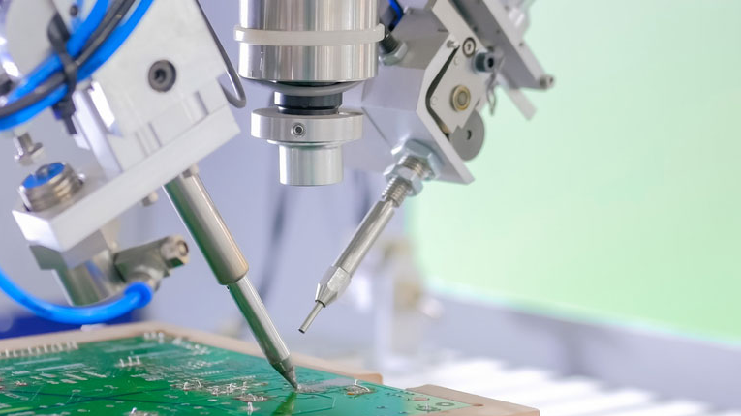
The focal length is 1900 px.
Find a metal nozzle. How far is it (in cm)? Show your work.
Position in the image: (230, 267)
Opposite edges: (179, 176), (295, 387)
Size in the image = √((295 − 179)² + (387 − 176)²) = 241 px
Physical size ≈ 8.0 cm
Distance = focal length × physical size / size in the image = 1900 × 8.0 / 241 = 63.1 cm
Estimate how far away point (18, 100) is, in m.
0.573
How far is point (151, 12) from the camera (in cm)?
59.5
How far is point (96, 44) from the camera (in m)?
0.581
